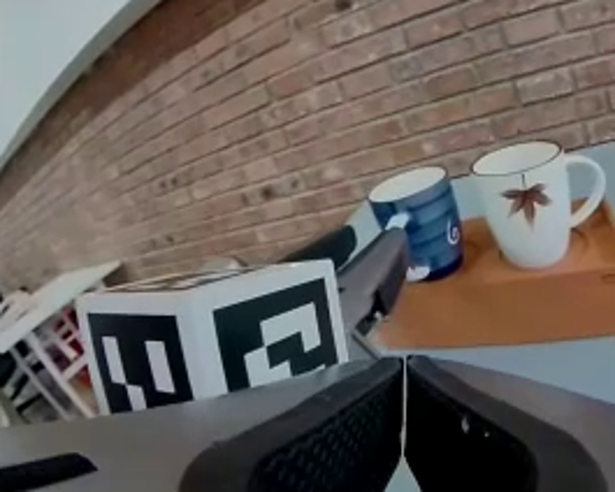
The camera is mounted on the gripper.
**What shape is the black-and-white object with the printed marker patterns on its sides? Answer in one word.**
Cube

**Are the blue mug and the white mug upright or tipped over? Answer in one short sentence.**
Both mugs are standing upright.

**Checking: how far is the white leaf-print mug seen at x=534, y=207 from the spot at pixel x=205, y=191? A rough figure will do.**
around 100 cm

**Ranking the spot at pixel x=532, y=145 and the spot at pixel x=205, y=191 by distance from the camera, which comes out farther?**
the spot at pixel x=205, y=191

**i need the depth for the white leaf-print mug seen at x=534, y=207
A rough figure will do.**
around 22 cm

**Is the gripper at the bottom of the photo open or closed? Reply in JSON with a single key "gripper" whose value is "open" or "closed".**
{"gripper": "closed"}

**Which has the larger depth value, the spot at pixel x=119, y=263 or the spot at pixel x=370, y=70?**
the spot at pixel x=119, y=263

